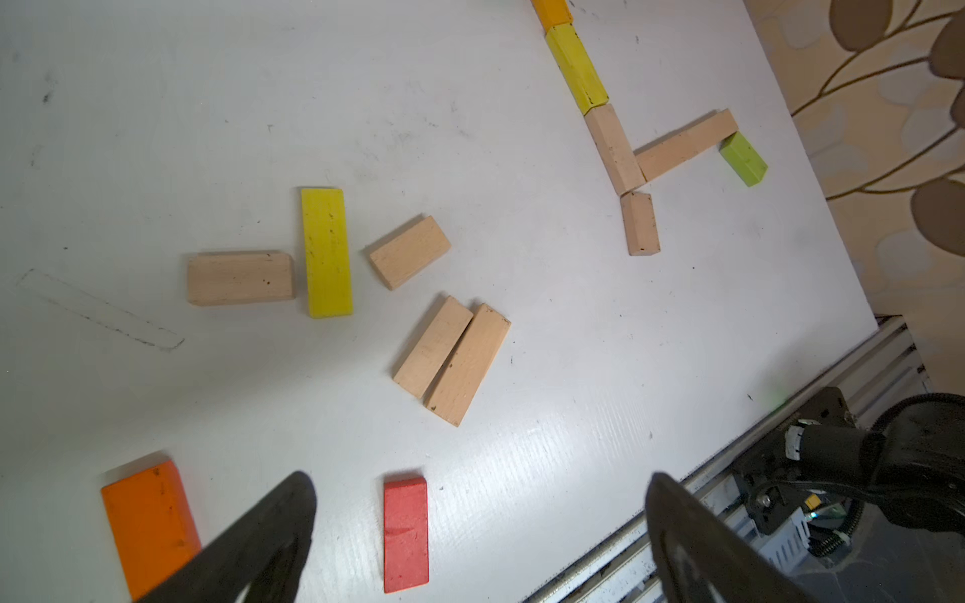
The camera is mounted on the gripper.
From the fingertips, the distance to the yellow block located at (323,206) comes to twenty-two centimetres.
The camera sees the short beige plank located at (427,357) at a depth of twenty-five centimetres.
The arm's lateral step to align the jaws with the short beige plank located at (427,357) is four centimetres to the left.
